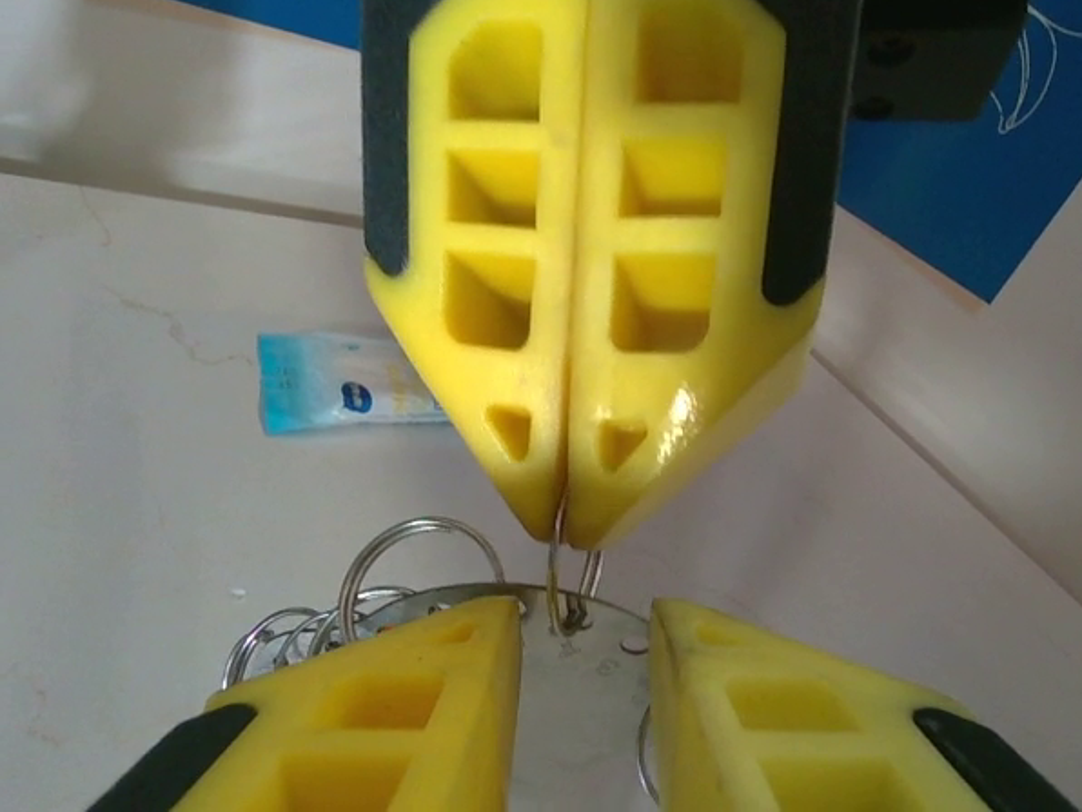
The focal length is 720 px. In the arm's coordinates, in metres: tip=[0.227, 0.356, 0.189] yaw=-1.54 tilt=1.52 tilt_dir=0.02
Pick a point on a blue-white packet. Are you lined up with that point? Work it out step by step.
Blue-white packet: pixel (324, 380)
Spot straight below the gripper: (587, 631)
Error right in the picture ≈ -0.094 m
Error up in the picture ≈ 0.273 m
Picture right, in the arm's axes = (cos(yaw), sin(yaw)) = (cos(-1.54), sin(-1.54)) = (0.031, -1.000)
Picture up, in the arm's axes = (-sin(yaw), cos(yaw)) = (1.000, 0.031)
Move = error right × picture right + error up × picture up = -0.094 × (0.031, -1.000) + 0.273 × (1.000, 0.031) = (0.270, 0.102) m
Target = tip + move = (0.227, 0.356) + (0.270, 0.102) = (0.497, 0.458) m
Length of the move = √(0.270² + 0.102²) = 0.289 m
Lined up (within 0.02 m)? 0.289 ≥ 0.02, so no
